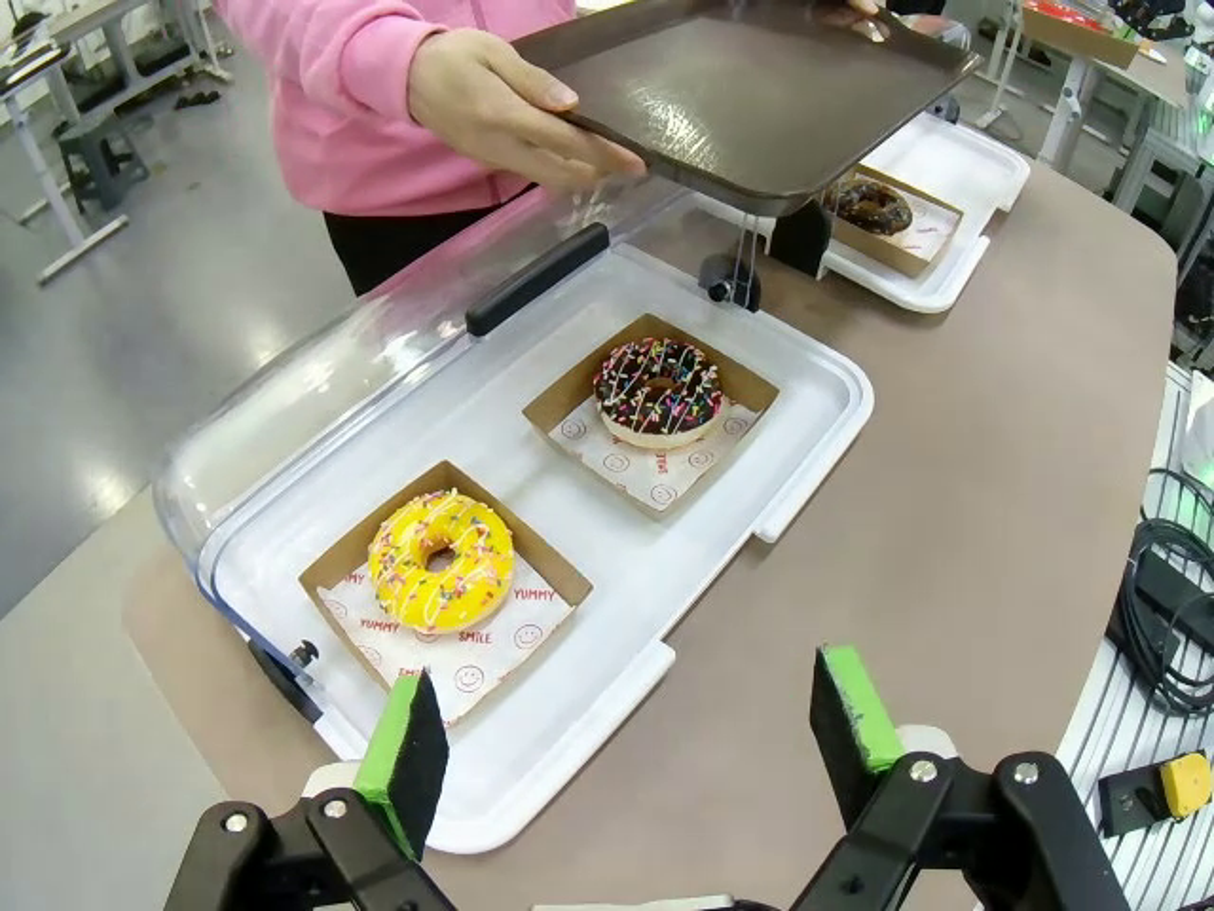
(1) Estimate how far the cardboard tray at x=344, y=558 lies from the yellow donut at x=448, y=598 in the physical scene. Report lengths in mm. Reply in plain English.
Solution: It's about 87 mm.
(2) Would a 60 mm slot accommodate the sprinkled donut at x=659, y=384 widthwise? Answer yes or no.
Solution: no
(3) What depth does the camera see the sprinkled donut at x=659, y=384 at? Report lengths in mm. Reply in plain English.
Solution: 487 mm.
